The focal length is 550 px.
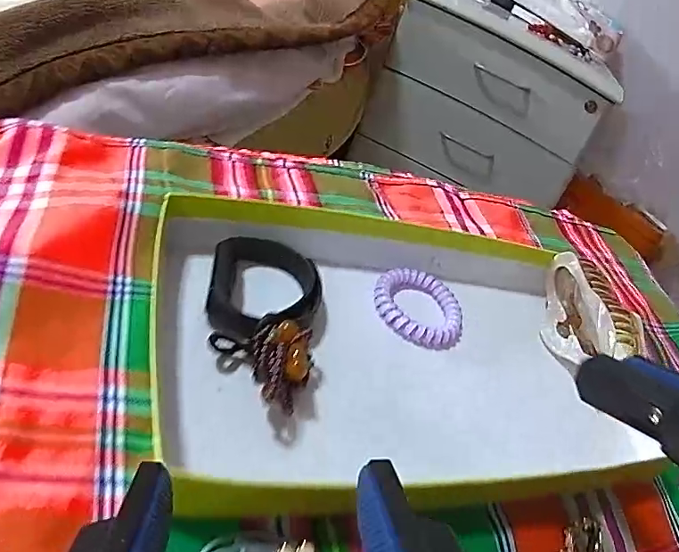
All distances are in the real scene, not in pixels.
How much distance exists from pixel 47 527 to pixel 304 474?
0.10m

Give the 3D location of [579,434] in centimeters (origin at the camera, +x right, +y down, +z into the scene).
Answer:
(13.4, 8.3, 27.2)

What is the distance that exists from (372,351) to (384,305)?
1.15 inches

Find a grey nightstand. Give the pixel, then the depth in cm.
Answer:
[493, 95], 87.2 cm

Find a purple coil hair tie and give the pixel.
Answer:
(417, 309)

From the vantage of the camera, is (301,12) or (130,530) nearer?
(130,530)

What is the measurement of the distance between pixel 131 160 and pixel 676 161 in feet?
4.44

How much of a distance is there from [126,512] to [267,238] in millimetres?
199

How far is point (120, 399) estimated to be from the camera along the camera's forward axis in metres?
0.20

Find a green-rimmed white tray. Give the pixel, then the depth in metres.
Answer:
(181, 220), 0.260 metres

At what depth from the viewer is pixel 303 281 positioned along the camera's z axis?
272 millimetres

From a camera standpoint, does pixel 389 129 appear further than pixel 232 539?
Yes

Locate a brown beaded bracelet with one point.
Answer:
(283,358)

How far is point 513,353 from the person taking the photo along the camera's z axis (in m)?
0.30

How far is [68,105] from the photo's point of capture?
403 mm

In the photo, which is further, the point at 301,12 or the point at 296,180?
the point at 301,12

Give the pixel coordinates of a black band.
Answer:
[261, 278]

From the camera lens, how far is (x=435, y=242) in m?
0.31

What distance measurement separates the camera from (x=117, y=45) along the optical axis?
0.45 meters

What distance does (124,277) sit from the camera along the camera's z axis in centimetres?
24.4

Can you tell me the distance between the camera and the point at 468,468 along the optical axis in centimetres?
22.9

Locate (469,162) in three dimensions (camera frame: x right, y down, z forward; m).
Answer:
(0.233, -0.202, 0.946)
